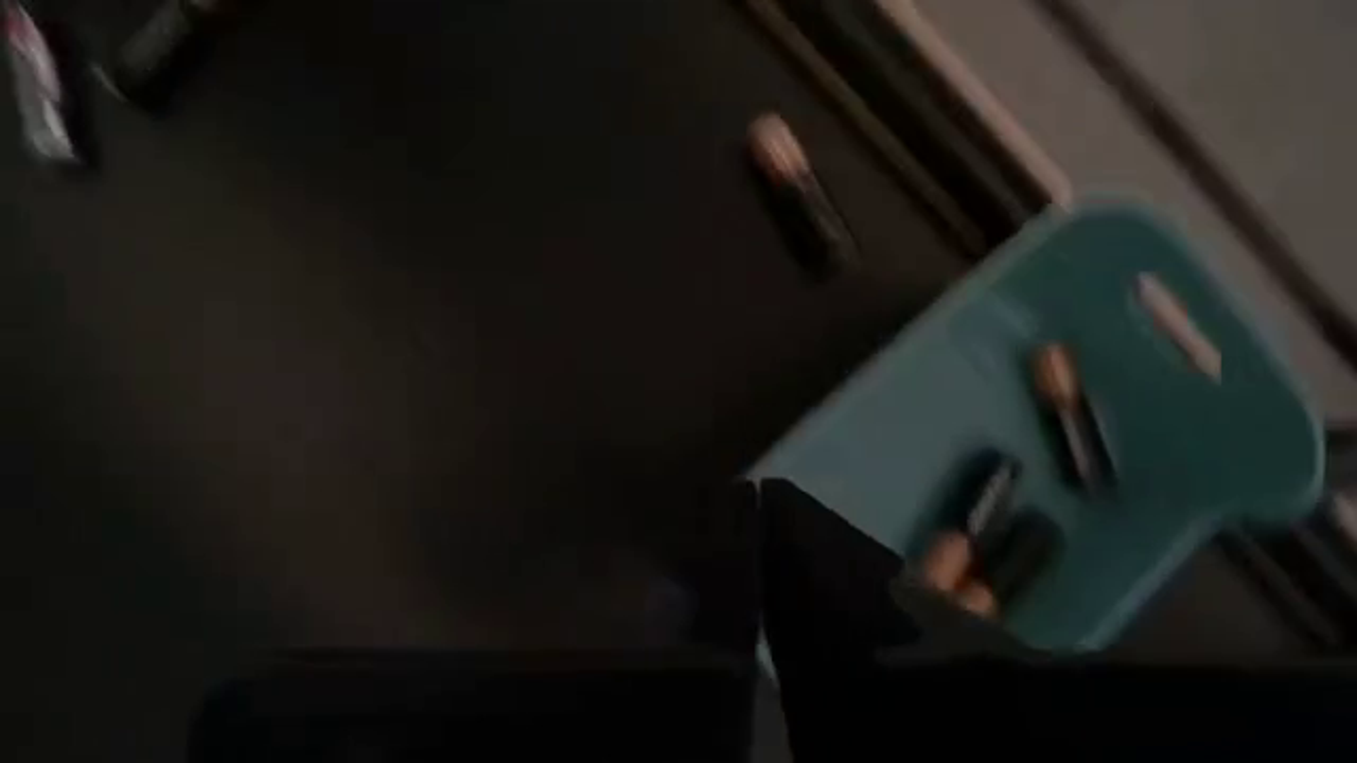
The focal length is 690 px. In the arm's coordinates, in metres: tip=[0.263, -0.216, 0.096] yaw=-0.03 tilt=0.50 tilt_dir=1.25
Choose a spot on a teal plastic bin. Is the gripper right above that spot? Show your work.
Teal plastic bin: pixel (1162, 471)
Where the gripper would land: (665, 486)
Error right in the image ≈ 0.154 m
Error up in the image ≈ 0.005 m
Image right, in the arm's axes = (cos(yaw), sin(yaw)) = (cos(-0.03), sin(-0.03)) = (1.000, -0.030)
Image up, in the arm's axes = (-sin(yaw), cos(yaw)) = (0.030, 1.000)
Move = error right · image right + error up · image up = 0.154 · (1.000, -0.030) + 0.005 · (0.030, 1.000) = (0.154, 0.000) m
New position = tip + move = (0.263, -0.216) + (0.154, 0.000) = (0.417, -0.216) m
Distance to move = √(0.154² + 0.000²) = 0.154 m
Lined up (within 0.02 m)? 0.154 ≥ 0.02, so no
